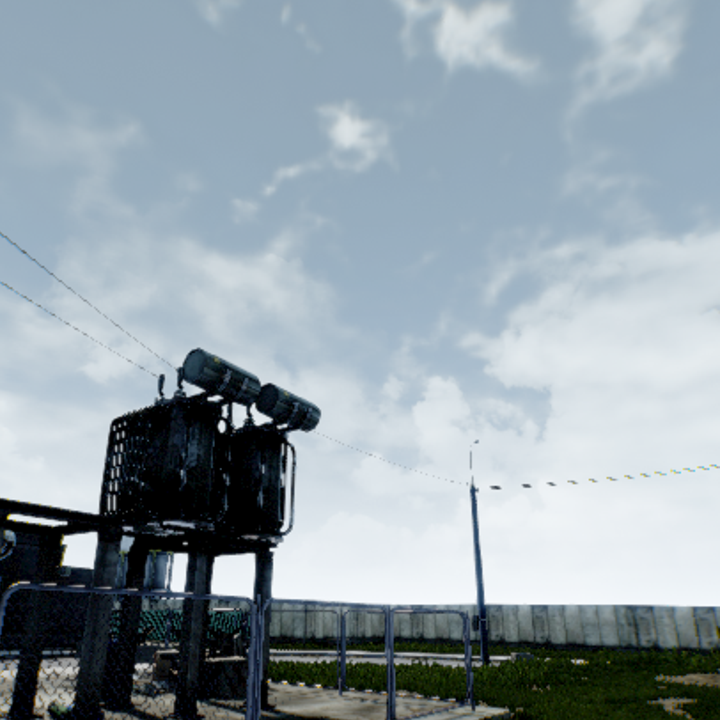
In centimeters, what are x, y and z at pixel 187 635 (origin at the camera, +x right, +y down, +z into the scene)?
(-359, 576, 1082)

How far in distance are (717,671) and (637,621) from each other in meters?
29.4

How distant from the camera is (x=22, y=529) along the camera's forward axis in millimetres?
10670

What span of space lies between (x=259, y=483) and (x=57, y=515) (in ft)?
16.6

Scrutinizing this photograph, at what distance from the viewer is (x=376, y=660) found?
101ft

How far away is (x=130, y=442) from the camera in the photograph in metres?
12.3

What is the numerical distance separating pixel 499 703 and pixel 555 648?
115ft

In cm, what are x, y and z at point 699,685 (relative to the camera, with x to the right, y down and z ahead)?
(852, 838, 1426)

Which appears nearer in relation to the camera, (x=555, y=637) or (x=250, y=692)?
(x=250, y=692)

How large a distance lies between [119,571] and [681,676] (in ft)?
215

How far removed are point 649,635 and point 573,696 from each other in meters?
32.8

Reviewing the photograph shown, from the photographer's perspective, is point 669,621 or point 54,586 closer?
point 54,586

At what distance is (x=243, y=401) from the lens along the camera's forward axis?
43.5 feet

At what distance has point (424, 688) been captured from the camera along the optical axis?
587 inches

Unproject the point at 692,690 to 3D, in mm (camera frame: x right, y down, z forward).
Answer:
(8015, 8174, 13659)

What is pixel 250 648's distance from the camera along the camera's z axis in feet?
24.4

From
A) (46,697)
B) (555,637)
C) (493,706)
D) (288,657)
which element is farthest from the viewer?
(555,637)

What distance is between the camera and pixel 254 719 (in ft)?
23.3

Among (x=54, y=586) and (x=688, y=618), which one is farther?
(x=688, y=618)

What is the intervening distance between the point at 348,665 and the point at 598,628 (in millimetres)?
29759

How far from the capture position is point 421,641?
48.7 m

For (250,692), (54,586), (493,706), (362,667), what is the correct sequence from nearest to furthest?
(54,586) → (250,692) → (493,706) → (362,667)

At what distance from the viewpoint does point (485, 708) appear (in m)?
12.9
